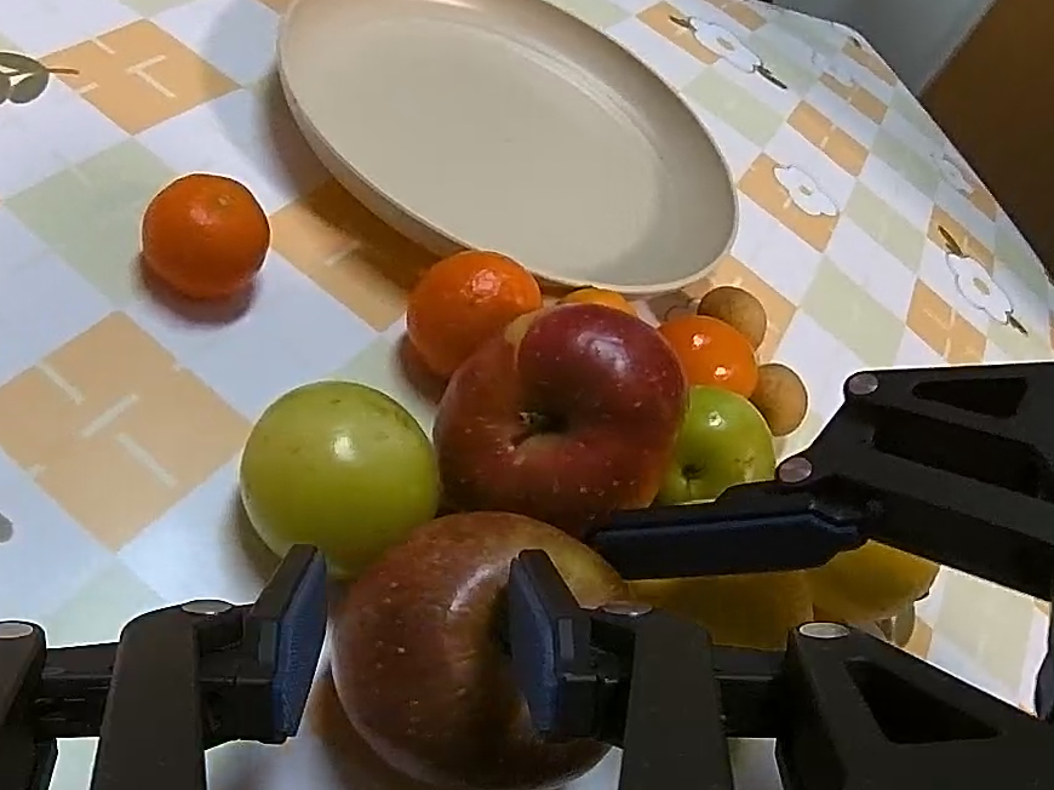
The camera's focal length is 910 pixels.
Q1. To drag the brownish-red apple at (429, 664) away from the yellow fruit at (792, 604), should I pull it leftward in the picture?
A1. yes

Q2. Measuring in pixels up from the bottom edge of the photo, is the red apple at (556, 422) at a lesser height than the brownish-red apple at (429, 664)?
A2. no

Q3. If the robot was trying to centre the large green fruit at (338, 476), did its aim overshoot to the right?
A3. yes

Q4. To carry the yellow fruit at (792, 604) over to the lone tangerine at (205, 236), should the arm head toward the left side of the frame?
A4. yes

Q5. Turning the camera which way, right or left, would fail to move the large green fruit at (338, 476) toward the centre of the frame?
A5. right

Q6. Sorting by position in the frame with the lowest in the image listed first, which of the brownish-red apple at (429, 664) or the lone tangerine at (205, 236) comes first?
A6. the brownish-red apple

